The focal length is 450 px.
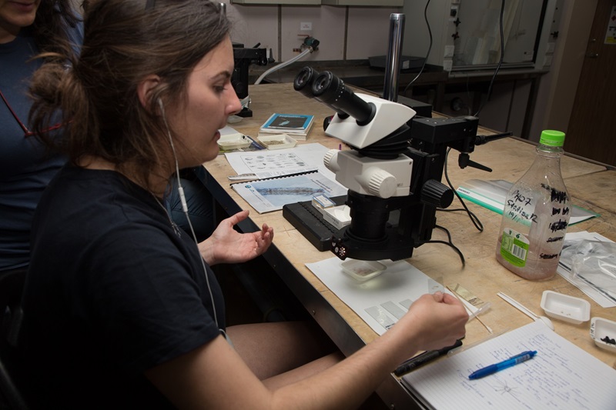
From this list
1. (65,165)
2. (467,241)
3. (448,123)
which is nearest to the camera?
(65,165)

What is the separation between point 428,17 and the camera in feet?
10.8

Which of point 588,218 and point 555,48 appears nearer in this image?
point 588,218

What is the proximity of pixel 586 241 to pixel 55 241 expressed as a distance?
1.09 metres

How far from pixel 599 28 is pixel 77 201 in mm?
4311

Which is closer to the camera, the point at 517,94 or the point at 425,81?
the point at 425,81

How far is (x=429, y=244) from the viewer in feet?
3.45

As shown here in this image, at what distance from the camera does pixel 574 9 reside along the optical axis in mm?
3539

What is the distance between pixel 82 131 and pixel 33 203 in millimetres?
671

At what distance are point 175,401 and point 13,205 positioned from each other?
2.76 feet

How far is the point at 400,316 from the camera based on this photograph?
0.79m

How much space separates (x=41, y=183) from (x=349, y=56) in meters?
2.98

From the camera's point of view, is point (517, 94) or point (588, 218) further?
point (517, 94)

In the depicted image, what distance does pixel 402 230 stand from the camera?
932 millimetres

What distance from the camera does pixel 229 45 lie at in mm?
704

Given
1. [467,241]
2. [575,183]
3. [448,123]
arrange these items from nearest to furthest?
[448,123] → [467,241] → [575,183]

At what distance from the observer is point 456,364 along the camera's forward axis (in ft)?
2.26

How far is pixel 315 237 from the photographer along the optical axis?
1.01 meters

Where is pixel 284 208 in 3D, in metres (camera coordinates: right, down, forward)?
(-0.06, 0.01, 1.14)

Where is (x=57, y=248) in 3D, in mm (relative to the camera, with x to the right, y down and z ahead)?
(-325, 57, 587)

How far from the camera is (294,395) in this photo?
2.02 feet

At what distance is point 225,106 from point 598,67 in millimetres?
4034

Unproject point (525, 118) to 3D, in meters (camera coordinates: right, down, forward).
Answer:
(1.87, -0.74, 3.89)
